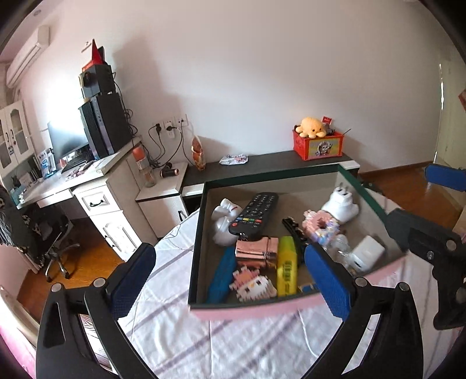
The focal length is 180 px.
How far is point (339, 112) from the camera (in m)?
1.128
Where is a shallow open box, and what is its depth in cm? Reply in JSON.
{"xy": [201, 233], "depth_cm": 24.2}
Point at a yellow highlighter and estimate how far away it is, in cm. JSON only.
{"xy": [287, 265], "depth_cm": 20.8}
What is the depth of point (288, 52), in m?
0.900
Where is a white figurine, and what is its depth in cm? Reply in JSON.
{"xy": [222, 221], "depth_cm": 25.4}
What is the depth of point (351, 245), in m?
0.219
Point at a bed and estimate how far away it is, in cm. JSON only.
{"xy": [233, 335], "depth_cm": 15.8}
